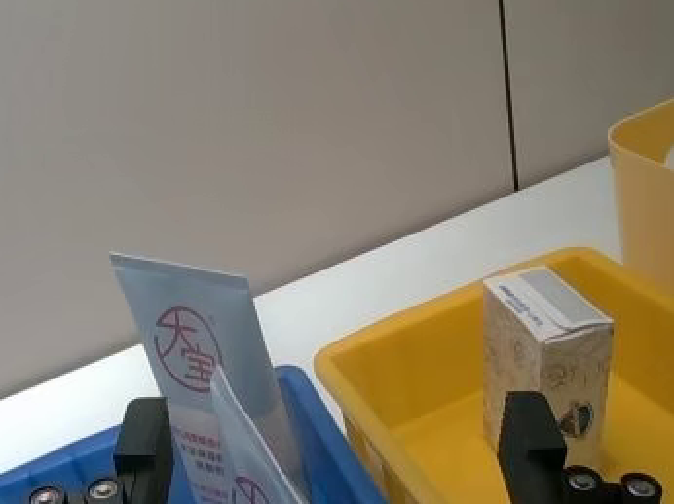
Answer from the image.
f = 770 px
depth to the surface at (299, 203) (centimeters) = 60.8
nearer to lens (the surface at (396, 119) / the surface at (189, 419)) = surface at (189, 419)
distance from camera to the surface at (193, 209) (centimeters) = 56.9
